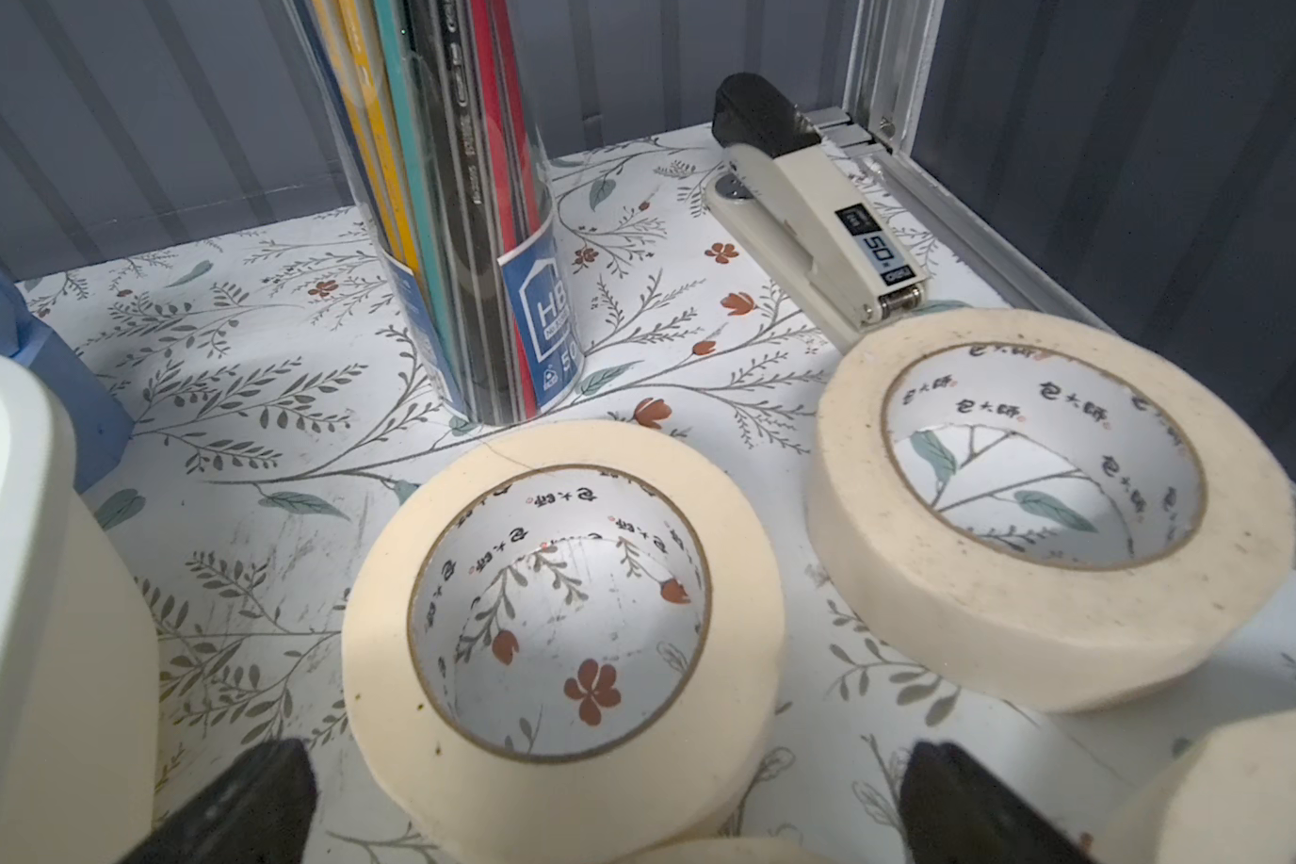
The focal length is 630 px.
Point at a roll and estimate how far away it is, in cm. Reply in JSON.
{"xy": [1051, 513], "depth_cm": 21.0}
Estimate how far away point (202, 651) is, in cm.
21.1
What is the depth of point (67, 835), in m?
0.129
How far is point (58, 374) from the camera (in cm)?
25.4
